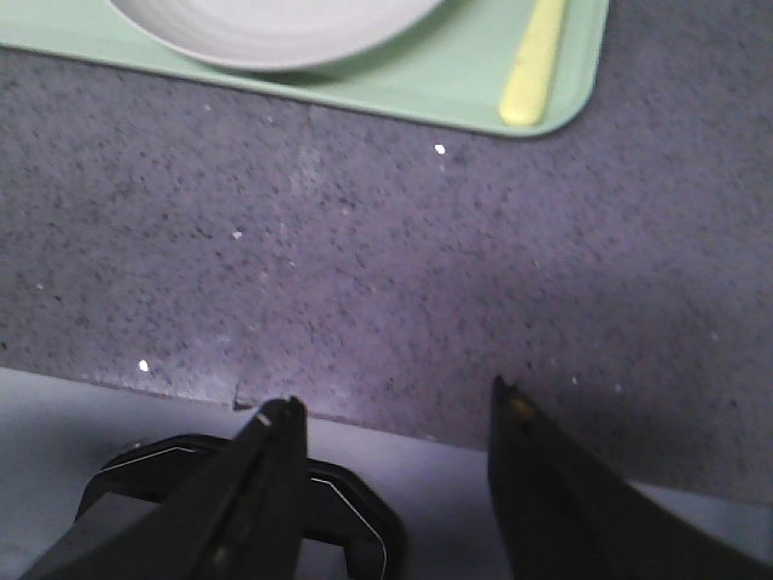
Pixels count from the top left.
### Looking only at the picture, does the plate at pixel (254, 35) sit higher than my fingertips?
yes

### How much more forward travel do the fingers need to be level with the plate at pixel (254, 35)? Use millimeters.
251 mm

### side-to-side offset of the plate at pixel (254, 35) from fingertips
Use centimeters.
7.5 cm left

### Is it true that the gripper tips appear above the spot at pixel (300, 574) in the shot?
yes

